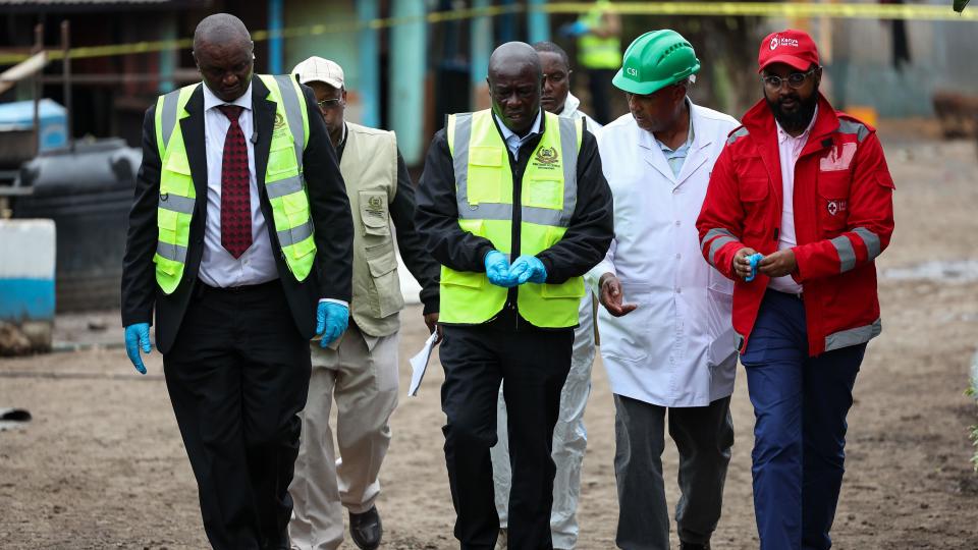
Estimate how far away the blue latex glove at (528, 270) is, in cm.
1112.5
